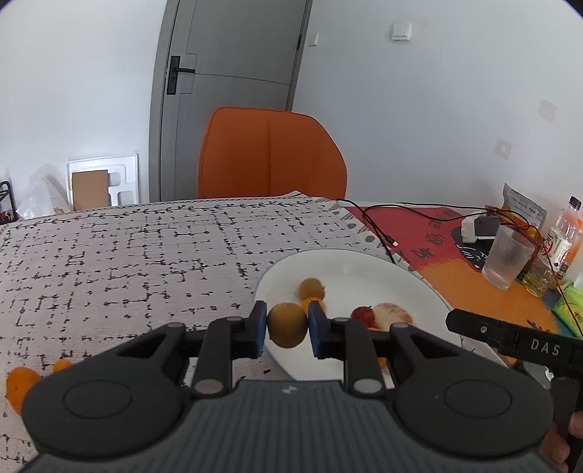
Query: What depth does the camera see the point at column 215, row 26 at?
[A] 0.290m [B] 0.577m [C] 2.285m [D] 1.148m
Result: [D]
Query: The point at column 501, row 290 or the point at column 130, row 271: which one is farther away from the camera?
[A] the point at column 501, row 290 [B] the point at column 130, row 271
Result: [A]
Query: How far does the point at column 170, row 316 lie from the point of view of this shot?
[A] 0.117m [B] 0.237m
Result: [B]
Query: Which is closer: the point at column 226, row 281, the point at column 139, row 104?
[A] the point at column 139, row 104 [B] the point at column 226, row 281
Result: [B]
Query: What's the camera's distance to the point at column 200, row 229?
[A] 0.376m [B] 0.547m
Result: [A]
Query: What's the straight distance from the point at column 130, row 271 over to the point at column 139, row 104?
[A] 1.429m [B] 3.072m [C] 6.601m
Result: [A]
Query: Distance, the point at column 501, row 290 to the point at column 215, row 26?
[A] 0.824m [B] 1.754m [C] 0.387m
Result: [B]
